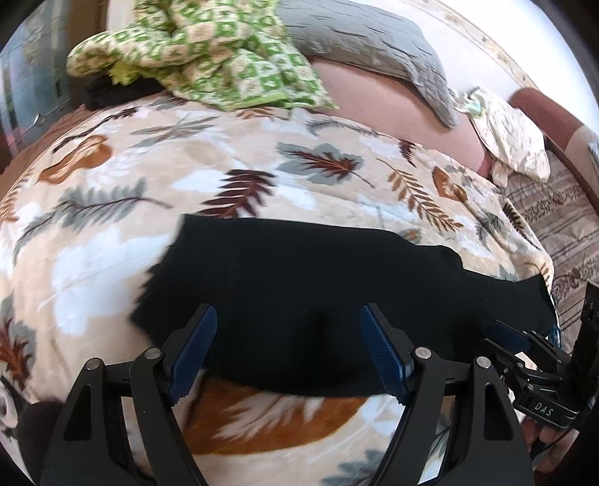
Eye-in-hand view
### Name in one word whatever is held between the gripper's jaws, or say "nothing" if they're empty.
Nothing

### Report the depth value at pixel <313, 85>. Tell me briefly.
Pixel <313, 85> sits about 0.423 m away.

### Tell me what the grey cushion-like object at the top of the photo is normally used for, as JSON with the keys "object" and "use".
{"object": "pillow", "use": "resting the head on"}

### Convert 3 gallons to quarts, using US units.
12 quarts

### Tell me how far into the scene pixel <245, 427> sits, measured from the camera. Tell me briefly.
Around 0.115 m.

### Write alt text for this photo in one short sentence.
A black piece of fabric lies on a leaf-patterned blanket in front of an open gripper with blue pads.

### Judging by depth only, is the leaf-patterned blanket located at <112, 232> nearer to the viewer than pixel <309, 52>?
yes

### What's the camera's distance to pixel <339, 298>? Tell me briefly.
It's about 0.153 m away.

